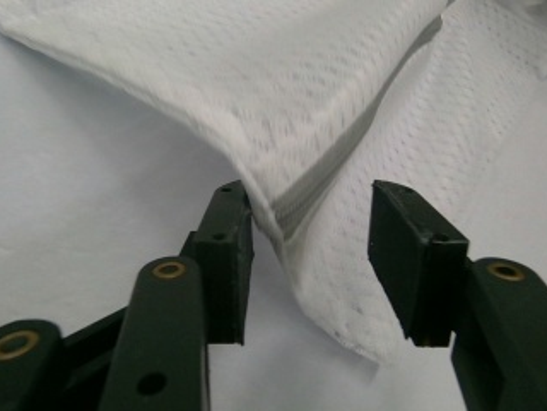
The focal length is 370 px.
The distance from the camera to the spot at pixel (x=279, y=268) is 0.12 m.
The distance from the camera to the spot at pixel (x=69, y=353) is 0.06 m.
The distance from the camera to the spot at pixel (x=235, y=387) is 0.11 m.
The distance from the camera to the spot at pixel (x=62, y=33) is 0.12 m.
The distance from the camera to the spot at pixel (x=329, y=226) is 0.13 m.
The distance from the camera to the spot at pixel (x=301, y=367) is 0.13 m.
